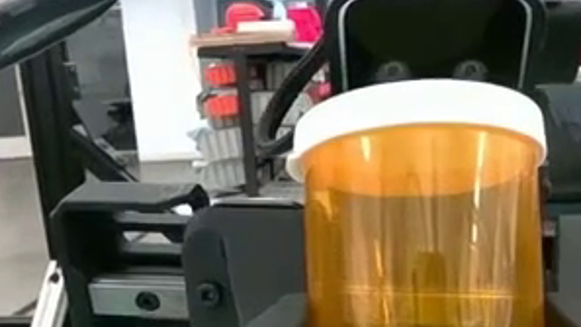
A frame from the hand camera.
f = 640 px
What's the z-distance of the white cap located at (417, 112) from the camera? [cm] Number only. 9.0
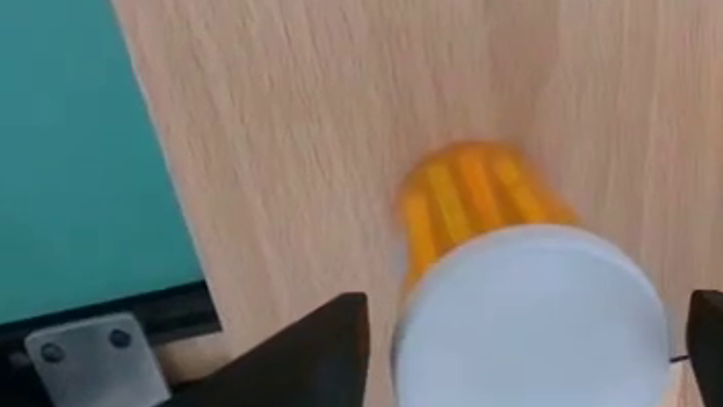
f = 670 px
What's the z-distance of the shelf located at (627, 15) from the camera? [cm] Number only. 14.0
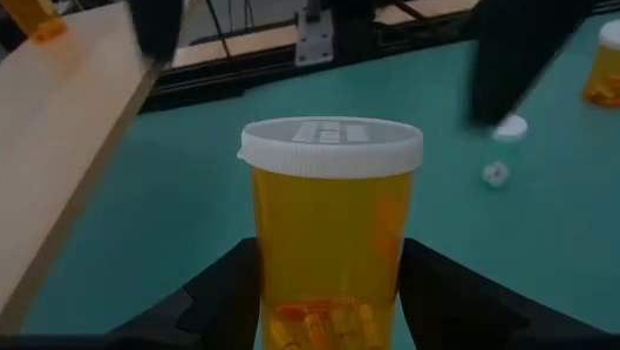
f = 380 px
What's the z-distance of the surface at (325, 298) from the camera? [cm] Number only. 9.1
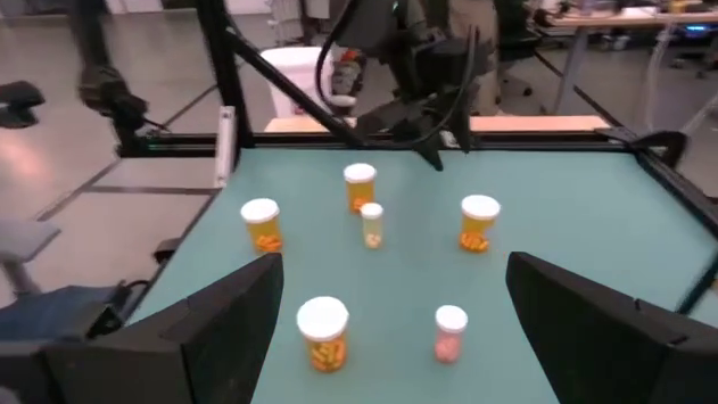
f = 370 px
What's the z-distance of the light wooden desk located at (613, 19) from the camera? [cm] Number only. 199.9
